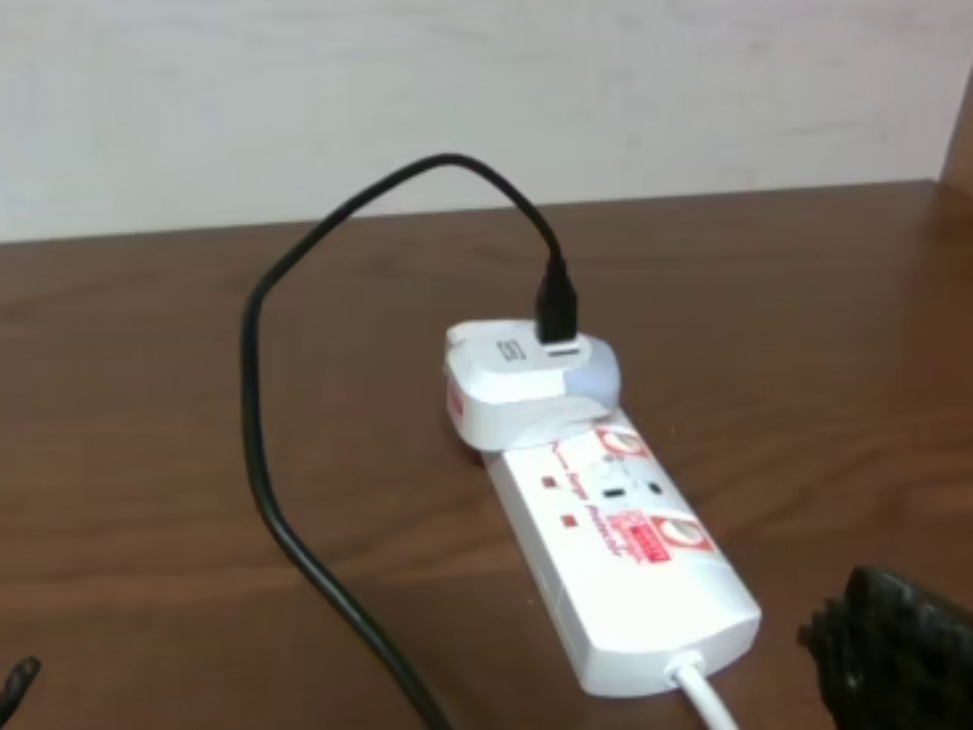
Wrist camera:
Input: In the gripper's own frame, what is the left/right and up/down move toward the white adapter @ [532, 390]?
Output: Right: 5.9 centimetres; down: 8.7 centimetres
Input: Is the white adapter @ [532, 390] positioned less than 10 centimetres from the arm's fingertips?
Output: No
